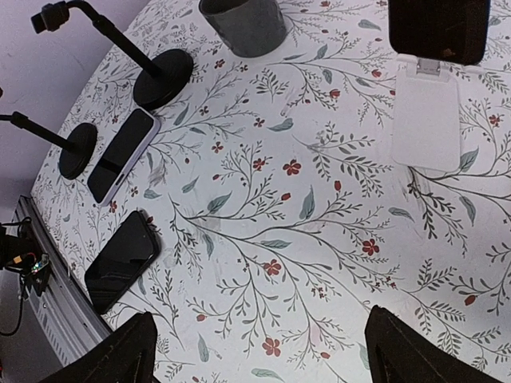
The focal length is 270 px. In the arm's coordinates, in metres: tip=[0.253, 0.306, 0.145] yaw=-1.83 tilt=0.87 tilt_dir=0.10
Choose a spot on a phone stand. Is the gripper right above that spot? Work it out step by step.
Phone stand: pixel (426, 139)
Spot straight below the gripper: (322, 302)
Gap right in the picture ≈ 0.112 m
Gap up in the picture ≈ 0.129 m
Picture right, in the arm's axes = (cos(yaw), sin(yaw)) = (cos(-1.83), sin(-1.83)) = (-0.256, -0.967)
Picture up, in the arm's axes = (-sin(yaw), cos(yaw)) = (0.967, -0.256)
Move = gap right * picture right + gap up * picture up = 0.112 * (-0.256, -0.967) + 0.129 * (0.967, -0.256) = (0.096, -0.141) m
New position = tip + move = (0.253, 0.306) + (0.096, -0.141) = (0.349, 0.165) m
Length of the move = sqrt(0.096^2 + (-0.141)^2) = 0.171 m
Lined up (within 0.02 m)? 0.171 >= 0.02, so no
